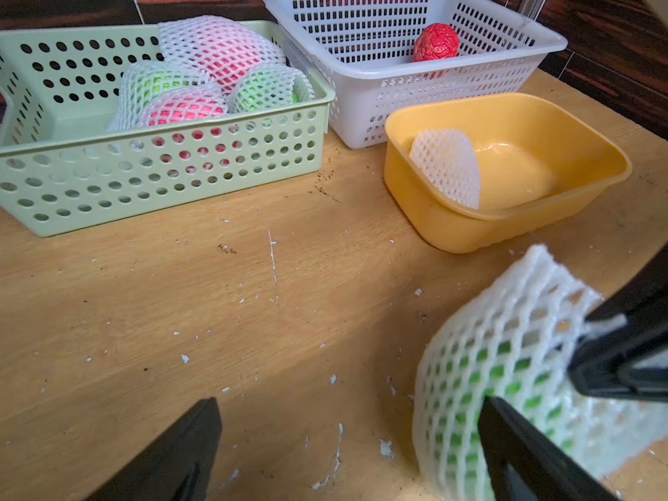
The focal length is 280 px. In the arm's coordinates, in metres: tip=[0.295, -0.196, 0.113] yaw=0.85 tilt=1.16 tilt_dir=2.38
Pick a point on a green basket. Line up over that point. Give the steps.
Green basket: pixel (68, 176)
Going straight down, the gripper lands at: (326, 453)
Gap right in the picture ≈ -0.205 m
Gap up in the picture ≈ 0.154 m
Picture right, in the arm's axes = (cos(yaw), sin(yaw)) = (cos(0.85), sin(0.85)) = (0.660, 0.751)
Picture up, in the arm's axes = (-sin(yaw), cos(yaw)) = (-0.751, 0.660)
Move = gap right × picture right + gap up × picture up = -0.205 × (0.660, 0.751) + 0.154 × (-0.751, 0.660) = (-0.251, -0.052) m
Target = tip + move = (0.295, -0.196) + (-0.251, -0.052) = (0.044, -0.248) m
Distance to move = √((-0.251)² + (-0.052)²) = 0.256 m
Already lined up (within 0.02 m)? 0.256 ≥ 0.02, so no
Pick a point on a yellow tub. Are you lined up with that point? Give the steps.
Yellow tub: pixel (550, 162)
Going straight down, the gripper lands at: (326, 453)
Gap right in the picture ≈ 0.270 m
Gap up in the picture ≈ 0.289 m
Picture right, in the arm's axes = (cos(yaw), sin(yaw)) = (cos(0.85), sin(0.85)) = (0.660, 0.751)
Picture up, in the arm's axes = (-sin(yaw), cos(yaw)) = (-0.751, 0.660)
Move = gap right × picture right + gap up × picture up = 0.270 × (0.660, 0.751) + 0.289 × (-0.751, 0.660) = (-0.039, 0.394) m
Target = tip + move = (0.295, -0.196) + (-0.039, 0.394) = (0.256, 0.198) m
Distance to move = √((-0.039)² + 0.394²) = 0.396 m
Lined up (within 0.02 m)? 0.396 ≥ 0.02, so no
